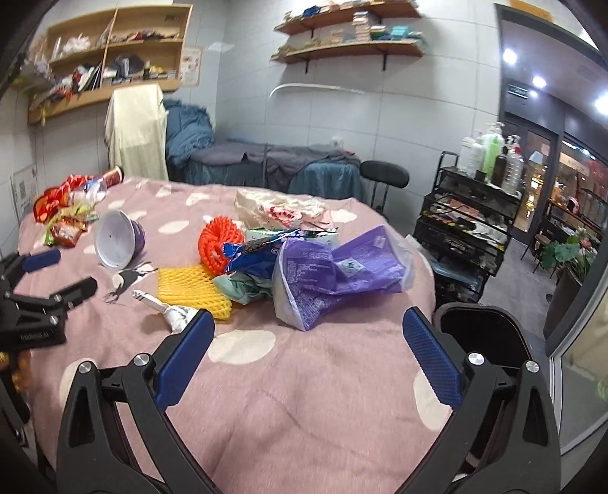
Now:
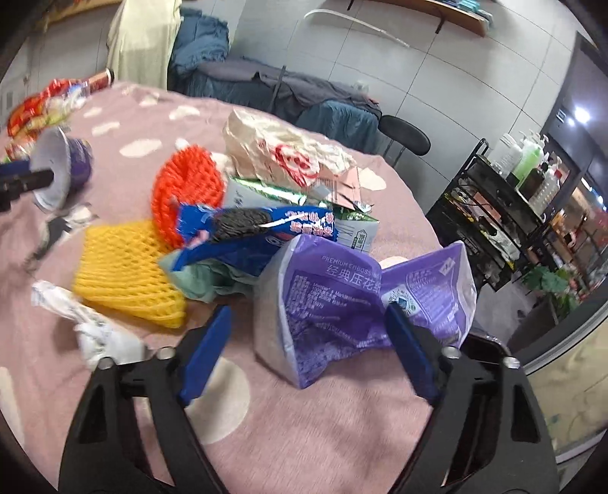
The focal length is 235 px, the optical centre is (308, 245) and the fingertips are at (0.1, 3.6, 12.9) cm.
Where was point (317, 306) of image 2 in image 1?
[302, 274]
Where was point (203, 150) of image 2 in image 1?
[226, 218]
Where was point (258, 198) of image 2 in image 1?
[264, 236]
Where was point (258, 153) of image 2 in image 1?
[260, 215]
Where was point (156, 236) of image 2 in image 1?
[206, 271]
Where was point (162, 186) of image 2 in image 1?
[205, 241]
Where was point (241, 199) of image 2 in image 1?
[255, 237]
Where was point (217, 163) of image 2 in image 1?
[236, 225]
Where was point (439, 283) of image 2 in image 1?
[380, 254]
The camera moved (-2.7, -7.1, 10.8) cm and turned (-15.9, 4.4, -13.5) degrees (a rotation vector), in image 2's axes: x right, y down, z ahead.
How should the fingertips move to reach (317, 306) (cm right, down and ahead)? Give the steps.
Same point in image 1: (302, 274)
Lens distortion: small
Corrected for the turn = (302, 274) rotated by (15.9, -4.4, 13.5) degrees = (285, 205)
Shift in y = 205 - 306 = -101 px
Pixels from centre = 205 - 245 = -40 px
Depth = (focal length * move down - pixels from centre * move ahead) / shift = (235 * (-7.1) - (-40) * 10.8) / (-101) = (-1668.5 - (-432)) / (-101) = -1236.5 / (-101) = 12.2 cm
Right of the camera = (x - centre x) * depth / focal length = (317 - 308) * 12.2 / 235 = 0.5 cm
Down from the camera = (y - centre y) * depth / focal length = (306 - 245) * 12.2 / 235 = 3.2 cm
Offset = (right, down, depth) - fingertips = (0.5, 3.2, 12.2) - (0.1, 3.6, 12.9) = (0.4, -0.4, -0.7) cm
If I closed now, would that point be between the fingertips? yes
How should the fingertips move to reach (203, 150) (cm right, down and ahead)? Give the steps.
Same point in image 1: (226, 218)
Lens distortion: too large to triangulate
Depth: about 18.2 cm
Right of the camera: about -9.4 cm
Down from the camera: about -8.5 cm
Offset = (right, down, depth) - fingertips = (-9.4, -8.5, 18.2) - (0.1, 3.6, 12.9) = (-9.5, -12.1, 5.3) cm
If I closed now, would that point be between the fingertips? no
